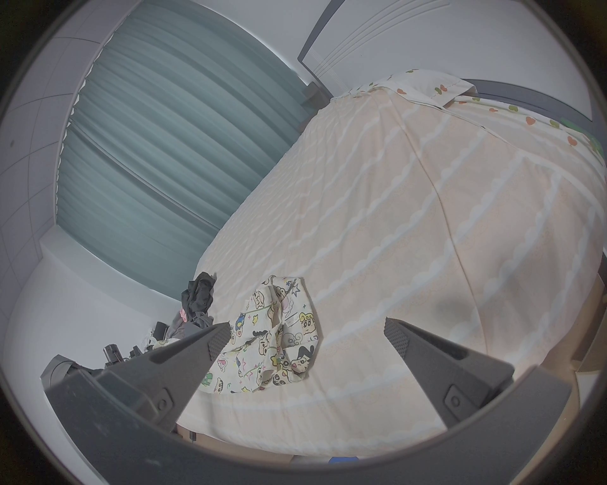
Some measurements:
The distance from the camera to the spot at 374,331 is 17.9 cm.
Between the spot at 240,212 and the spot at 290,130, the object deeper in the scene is the spot at 290,130.
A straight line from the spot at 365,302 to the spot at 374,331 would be 4.4 cm long.
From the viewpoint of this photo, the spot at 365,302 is 21.3 cm away.
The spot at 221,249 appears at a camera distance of 102.6 cm.
